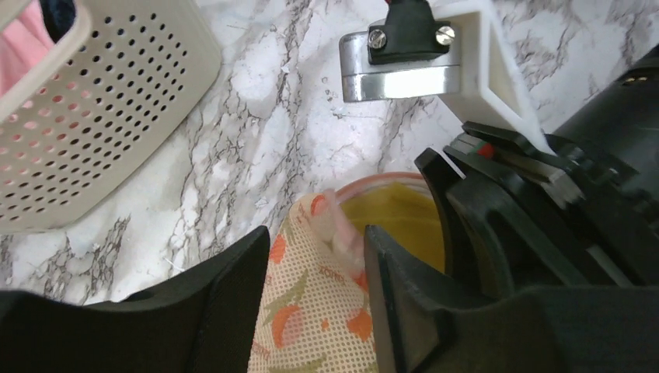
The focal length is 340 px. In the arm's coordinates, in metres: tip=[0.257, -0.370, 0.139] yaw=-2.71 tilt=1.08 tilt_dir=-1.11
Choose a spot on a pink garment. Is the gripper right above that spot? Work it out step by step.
Pink garment: at (26, 43)
Spot straight below the gripper: (326, 240)
Gap right in the image ~ -0.179 m
Gap up in the image ~ 0.118 m
Image right, in the arm's axes = (cos(yaw), sin(yaw)) = (cos(-2.71), sin(-2.71)) = (-0.908, -0.418)
Image up, in the arm's axes = (-sin(yaw), cos(yaw)) = (0.418, -0.908)
Move = gap right * image right + gap up * image up = -0.179 * (-0.908, -0.418) + 0.118 * (0.418, -0.908) = (0.212, -0.032) m
Target = tip + move = (0.257, -0.370) + (0.212, -0.032) = (0.469, -0.402) m
Distance to move = sqrt(0.212**2 + (-0.032)**2) = 0.214 m
Lined up (within 0.02 m)? 0.214 >= 0.02, so no
